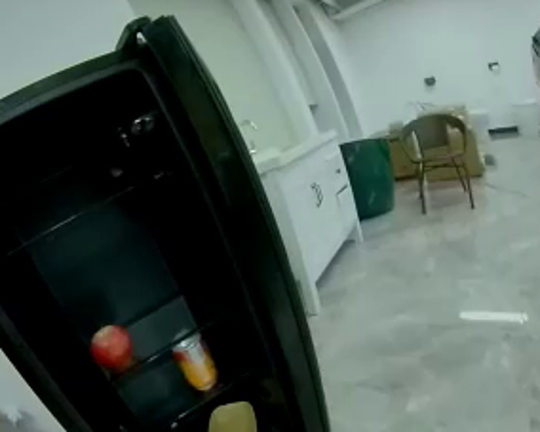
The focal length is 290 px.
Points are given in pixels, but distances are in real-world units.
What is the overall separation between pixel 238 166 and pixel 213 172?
32mm

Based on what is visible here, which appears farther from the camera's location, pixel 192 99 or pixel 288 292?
pixel 288 292

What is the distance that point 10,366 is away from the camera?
0.61 m

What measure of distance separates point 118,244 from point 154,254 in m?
0.09

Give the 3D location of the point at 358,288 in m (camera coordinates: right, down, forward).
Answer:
(0.489, 0.364, 1.622)

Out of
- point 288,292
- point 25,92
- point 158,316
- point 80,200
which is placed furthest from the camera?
point 158,316

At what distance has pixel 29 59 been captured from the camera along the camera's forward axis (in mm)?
947

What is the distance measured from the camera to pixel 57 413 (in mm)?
246

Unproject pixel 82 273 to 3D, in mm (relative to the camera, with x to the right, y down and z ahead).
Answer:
(-404, 107, 537)

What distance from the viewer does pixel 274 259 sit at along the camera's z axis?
40.6 centimetres

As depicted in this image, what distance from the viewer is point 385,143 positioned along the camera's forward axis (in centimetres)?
253.0

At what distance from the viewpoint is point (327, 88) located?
392.7 centimetres

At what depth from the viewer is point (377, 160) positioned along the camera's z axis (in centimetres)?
252.6

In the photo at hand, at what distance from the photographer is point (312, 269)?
4.887 ft

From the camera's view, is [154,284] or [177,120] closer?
[177,120]

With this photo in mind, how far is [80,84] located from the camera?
31.9cm

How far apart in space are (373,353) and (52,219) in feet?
3.92

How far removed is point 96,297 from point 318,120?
382.0 cm

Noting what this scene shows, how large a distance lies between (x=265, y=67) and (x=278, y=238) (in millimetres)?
2985

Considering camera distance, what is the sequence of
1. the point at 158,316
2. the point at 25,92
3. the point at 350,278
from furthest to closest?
1. the point at 350,278
2. the point at 158,316
3. the point at 25,92

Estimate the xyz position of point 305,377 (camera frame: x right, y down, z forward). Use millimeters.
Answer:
(74, 257, 449)

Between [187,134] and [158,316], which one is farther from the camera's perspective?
[158,316]

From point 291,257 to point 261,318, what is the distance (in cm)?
99.2
